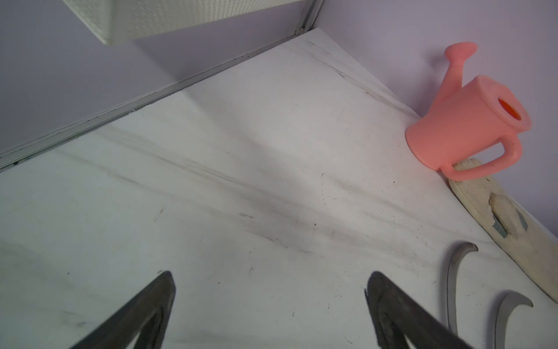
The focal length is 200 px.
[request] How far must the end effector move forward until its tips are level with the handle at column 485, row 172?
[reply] 19.6 centimetres
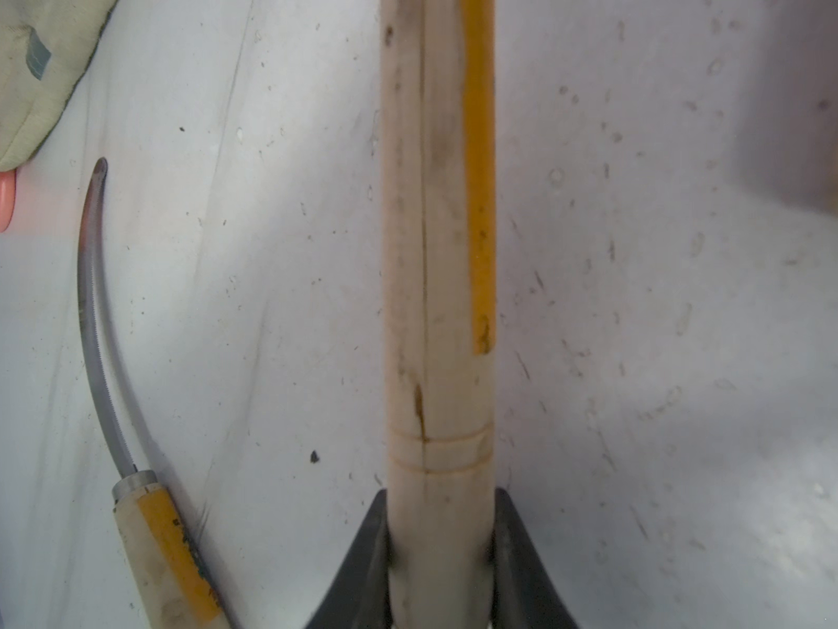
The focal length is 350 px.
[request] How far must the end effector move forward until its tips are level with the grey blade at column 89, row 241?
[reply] 13.1 centimetres
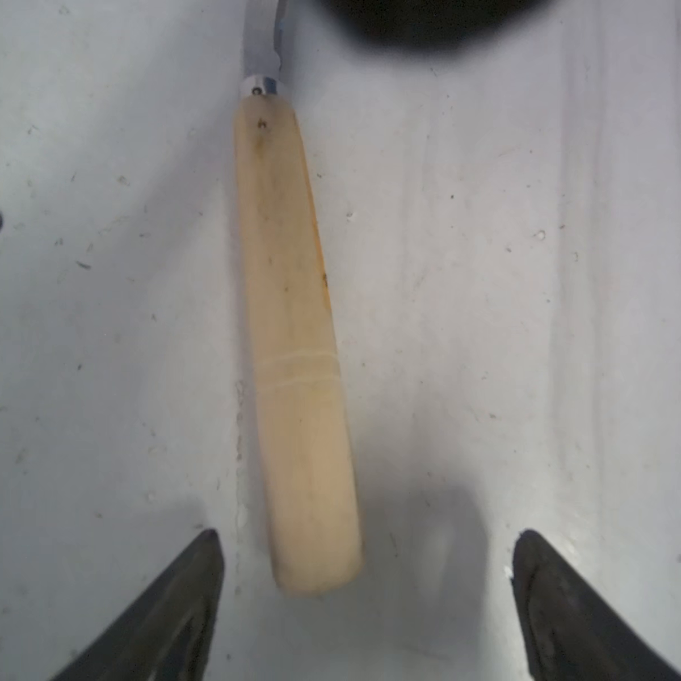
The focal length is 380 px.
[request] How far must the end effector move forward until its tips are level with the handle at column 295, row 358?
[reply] 2.4 centimetres
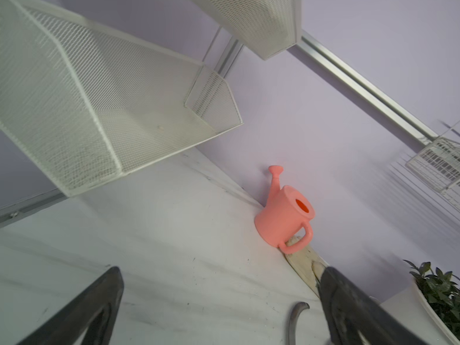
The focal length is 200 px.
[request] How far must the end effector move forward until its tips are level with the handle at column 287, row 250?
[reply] 27.6 centimetres
